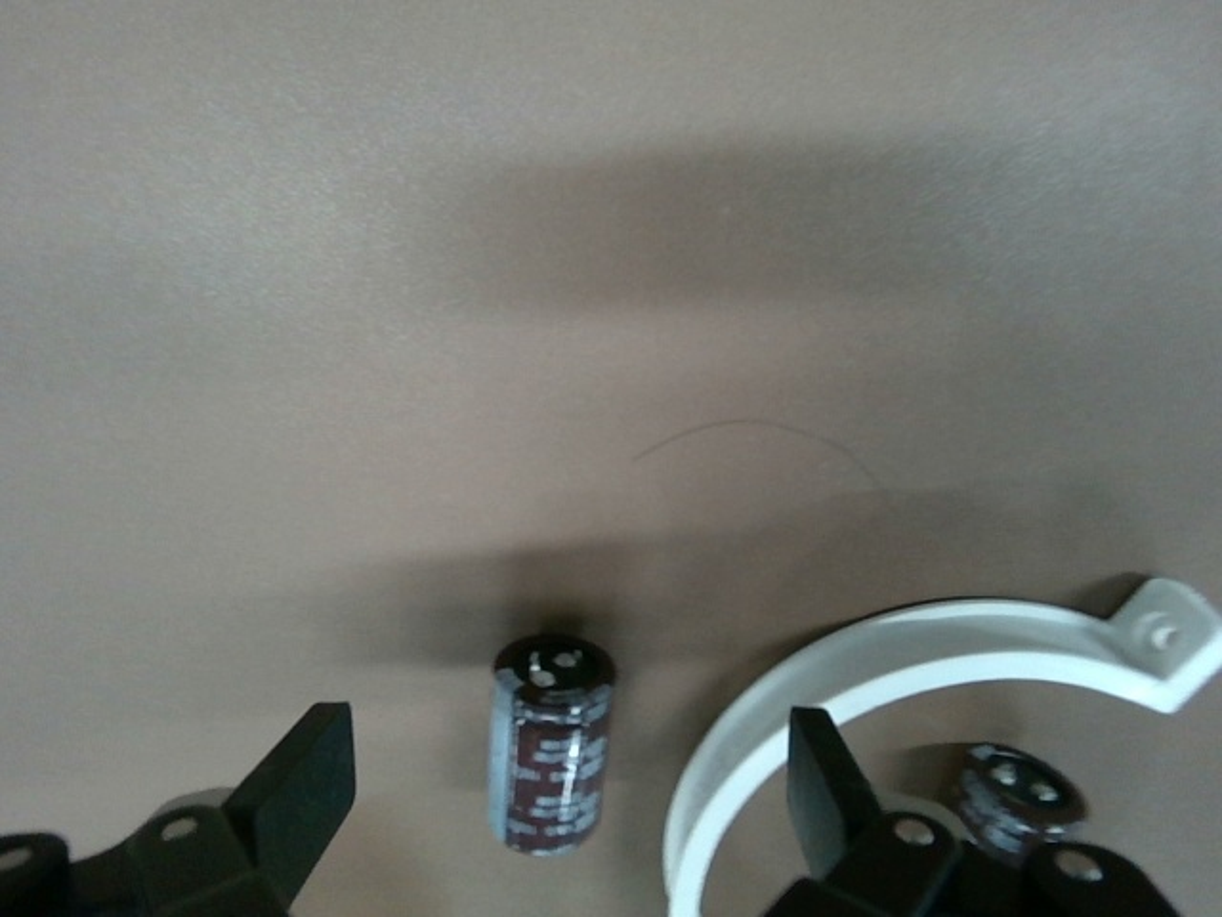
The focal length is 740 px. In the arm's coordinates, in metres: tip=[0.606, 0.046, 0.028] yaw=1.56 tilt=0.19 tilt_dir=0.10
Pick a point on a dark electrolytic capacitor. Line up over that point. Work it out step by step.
Dark electrolytic capacitor: pixel (554, 679)
Going straight down, the gripper lands at: (571, 727)
Error right in the image ≈ -0.004 m
Error up in the image ≈ 0.008 m
Image right, in the arm's axes = (cos(yaw), sin(yaw)) = (cos(1.56), sin(1.56)) = (0.011, 1.000)
Image up, in the arm's axes = (-sin(yaw), cos(yaw)) = (-1.000, 0.011)
Move = error right · image right + error up · image up = -0.004 · (0.011, 1.000) + 0.008 · (-1.000, 0.011) = (-0.008, -0.004) m
New position = tip + move = (0.606, 0.046) + (-0.008, -0.004) = (0.598, 0.042) m
Length of the move = √((-0.008)² + (-0.004)²) = 0.009 m
Lined up before moving (within 0.02 m)? 0.009 < 0.02, so yes
